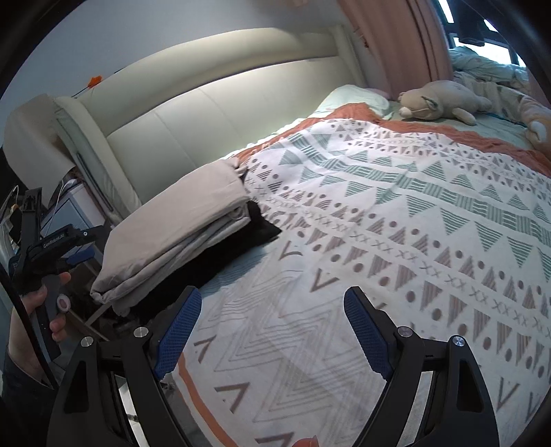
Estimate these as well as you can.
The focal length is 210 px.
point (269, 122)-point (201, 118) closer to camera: point (201, 118)
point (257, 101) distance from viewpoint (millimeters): 791
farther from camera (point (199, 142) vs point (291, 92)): point (291, 92)
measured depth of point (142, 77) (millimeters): 529
